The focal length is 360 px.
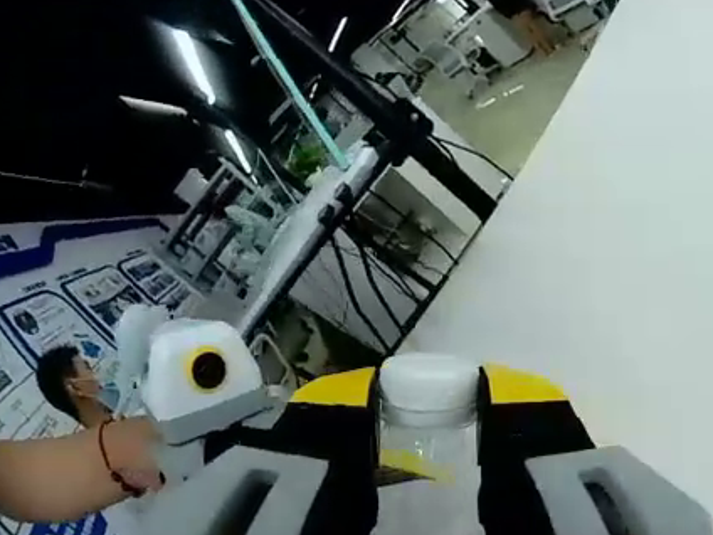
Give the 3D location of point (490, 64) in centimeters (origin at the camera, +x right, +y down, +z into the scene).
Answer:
(160.0, -249.4, 363.2)

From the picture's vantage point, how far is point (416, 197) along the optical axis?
6.155 ft

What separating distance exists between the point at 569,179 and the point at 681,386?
22.8cm

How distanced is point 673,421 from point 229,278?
4.67 meters

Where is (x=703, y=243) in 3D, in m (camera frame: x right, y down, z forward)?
(0.192, -0.004, 0.127)

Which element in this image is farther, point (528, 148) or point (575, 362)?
point (528, 148)

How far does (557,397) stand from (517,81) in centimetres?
379.4

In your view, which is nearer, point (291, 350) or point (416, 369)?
point (416, 369)

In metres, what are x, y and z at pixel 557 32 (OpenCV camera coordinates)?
(1.837, -2.183, 2.391)

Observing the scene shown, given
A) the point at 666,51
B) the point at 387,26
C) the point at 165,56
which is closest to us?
the point at 666,51

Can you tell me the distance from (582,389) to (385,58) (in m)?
5.66

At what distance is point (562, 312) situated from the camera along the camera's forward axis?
20.7 cm

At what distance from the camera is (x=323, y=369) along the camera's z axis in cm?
202.6

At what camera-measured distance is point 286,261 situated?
1.079 feet

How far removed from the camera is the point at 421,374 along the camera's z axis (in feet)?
0.36

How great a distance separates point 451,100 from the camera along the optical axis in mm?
4287

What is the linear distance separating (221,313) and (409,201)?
2.62m

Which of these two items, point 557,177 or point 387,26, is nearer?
point 557,177

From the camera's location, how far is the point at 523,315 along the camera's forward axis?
0.24 meters

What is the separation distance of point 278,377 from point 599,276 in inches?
66.68

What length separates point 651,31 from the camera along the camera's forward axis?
254 millimetres

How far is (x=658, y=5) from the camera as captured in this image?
257 millimetres

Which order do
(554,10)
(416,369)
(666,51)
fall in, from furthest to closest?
(554,10)
(666,51)
(416,369)
